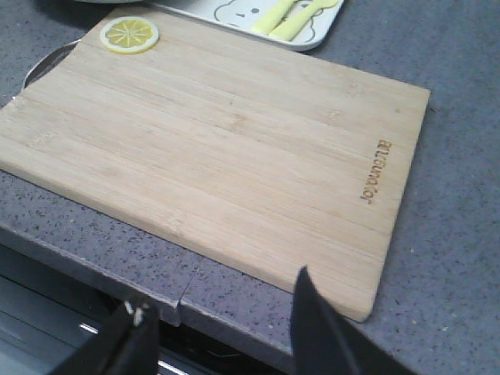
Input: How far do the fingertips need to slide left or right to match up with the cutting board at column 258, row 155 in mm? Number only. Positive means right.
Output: 31
